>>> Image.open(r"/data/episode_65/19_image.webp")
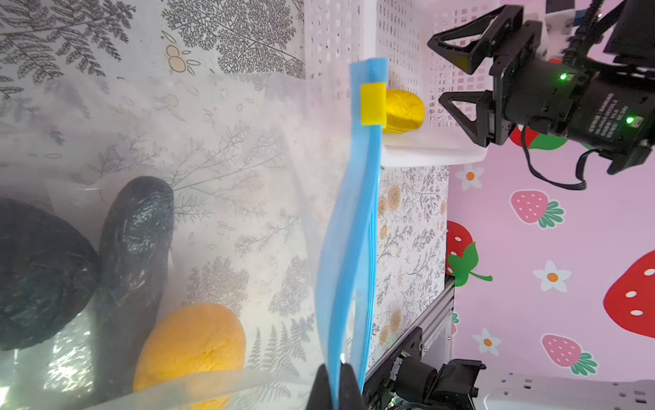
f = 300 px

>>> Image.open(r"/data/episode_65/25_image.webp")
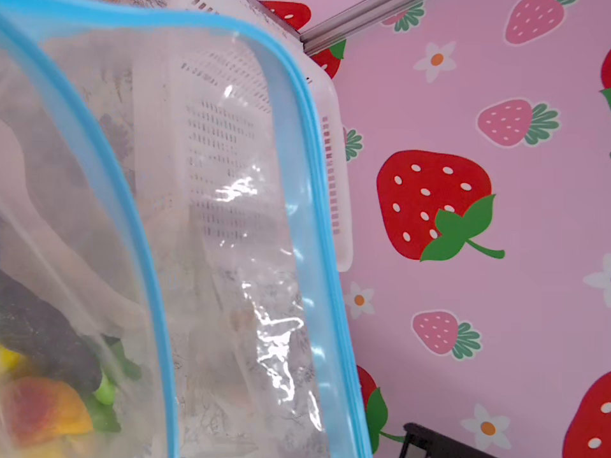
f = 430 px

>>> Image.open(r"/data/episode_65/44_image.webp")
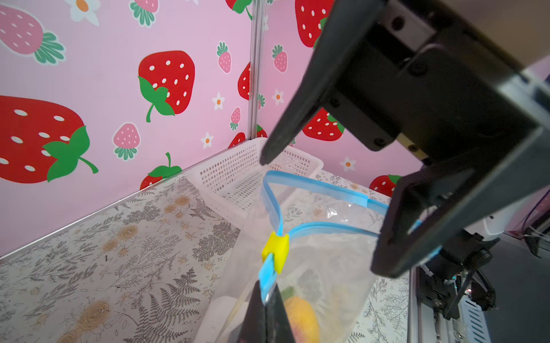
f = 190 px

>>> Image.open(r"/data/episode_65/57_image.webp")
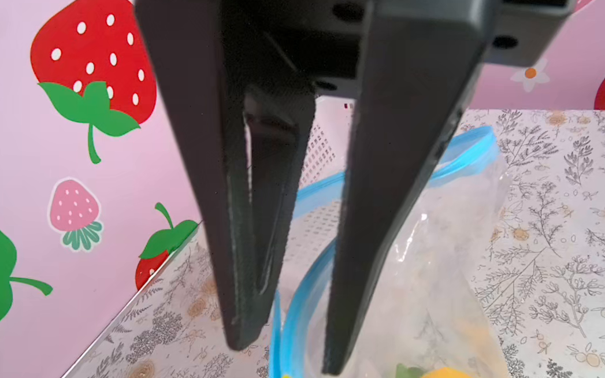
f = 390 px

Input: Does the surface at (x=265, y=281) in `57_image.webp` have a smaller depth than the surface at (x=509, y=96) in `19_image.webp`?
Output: yes
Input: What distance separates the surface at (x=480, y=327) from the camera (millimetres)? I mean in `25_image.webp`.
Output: about 762 mm
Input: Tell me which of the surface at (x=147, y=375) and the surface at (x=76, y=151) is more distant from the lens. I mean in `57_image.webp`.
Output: the surface at (x=76, y=151)
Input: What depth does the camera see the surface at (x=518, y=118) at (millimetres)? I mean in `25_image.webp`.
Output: about 760 mm
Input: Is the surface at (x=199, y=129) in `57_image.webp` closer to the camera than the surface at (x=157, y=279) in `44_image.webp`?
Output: yes
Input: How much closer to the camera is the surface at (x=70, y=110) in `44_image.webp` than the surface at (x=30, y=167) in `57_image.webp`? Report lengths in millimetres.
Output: 125 mm
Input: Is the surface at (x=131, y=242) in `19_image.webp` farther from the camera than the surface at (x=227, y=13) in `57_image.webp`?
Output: yes
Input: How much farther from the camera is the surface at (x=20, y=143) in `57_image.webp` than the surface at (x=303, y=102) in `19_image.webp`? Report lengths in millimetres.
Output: 231 mm
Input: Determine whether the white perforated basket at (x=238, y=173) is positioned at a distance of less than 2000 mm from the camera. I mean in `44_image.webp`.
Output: yes
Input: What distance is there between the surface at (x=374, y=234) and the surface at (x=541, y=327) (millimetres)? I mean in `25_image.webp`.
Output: about 263 mm
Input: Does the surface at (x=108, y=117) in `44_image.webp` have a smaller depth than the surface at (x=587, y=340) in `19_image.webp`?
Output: yes
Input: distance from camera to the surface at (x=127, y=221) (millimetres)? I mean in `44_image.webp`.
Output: about 494 mm
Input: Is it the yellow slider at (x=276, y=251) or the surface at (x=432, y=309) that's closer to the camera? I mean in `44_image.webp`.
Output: the yellow slider at (x=276, y=251)
